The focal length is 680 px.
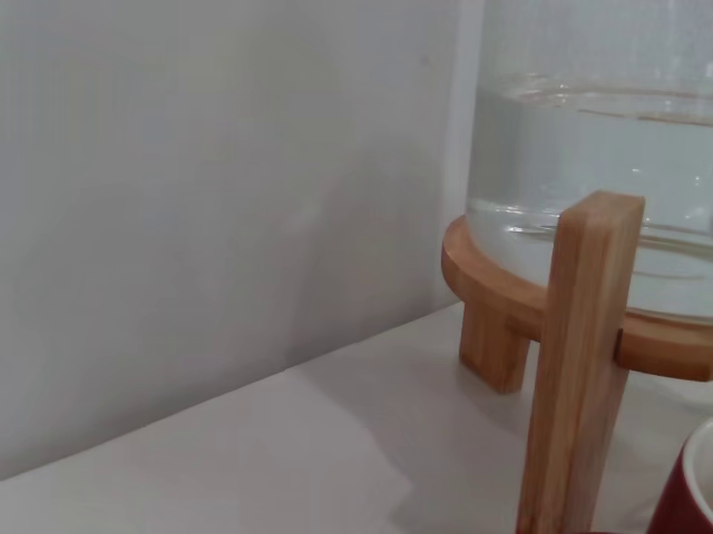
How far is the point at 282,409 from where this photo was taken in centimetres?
33.3

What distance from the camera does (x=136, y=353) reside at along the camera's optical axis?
1.022 ft

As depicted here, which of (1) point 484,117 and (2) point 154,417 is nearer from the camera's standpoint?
(1) point 484,117

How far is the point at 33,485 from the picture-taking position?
0.278m

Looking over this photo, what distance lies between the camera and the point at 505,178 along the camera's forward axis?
0.227 m

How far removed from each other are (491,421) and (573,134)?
16.9cm

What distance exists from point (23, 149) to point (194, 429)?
0.469 feet

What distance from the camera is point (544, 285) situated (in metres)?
0.227

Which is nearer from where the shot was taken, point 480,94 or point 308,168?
point 480,94

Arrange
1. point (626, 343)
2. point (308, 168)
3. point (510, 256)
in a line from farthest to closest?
point (308, 168), point (510, 256), point (626, 343)

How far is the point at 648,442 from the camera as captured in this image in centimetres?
32.2

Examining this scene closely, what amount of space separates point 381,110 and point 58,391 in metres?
0.207

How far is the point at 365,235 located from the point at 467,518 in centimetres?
16.8

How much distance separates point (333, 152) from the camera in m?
0.346

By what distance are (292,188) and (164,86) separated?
8.4cm

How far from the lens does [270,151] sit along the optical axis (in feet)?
1.051

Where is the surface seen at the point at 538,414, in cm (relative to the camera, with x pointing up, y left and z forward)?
(-4.1, -5.4, 19.5)

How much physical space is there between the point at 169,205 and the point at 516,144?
15.3cm

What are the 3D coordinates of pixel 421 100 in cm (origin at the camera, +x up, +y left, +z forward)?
(9.4, -4.0, 37.5)

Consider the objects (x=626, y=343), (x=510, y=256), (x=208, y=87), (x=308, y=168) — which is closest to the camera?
(x=626, y=343)

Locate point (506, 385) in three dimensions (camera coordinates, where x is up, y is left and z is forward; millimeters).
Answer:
(-60, -82, 353)

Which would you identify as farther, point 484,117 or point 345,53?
point 345,53

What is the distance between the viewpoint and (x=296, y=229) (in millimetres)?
348
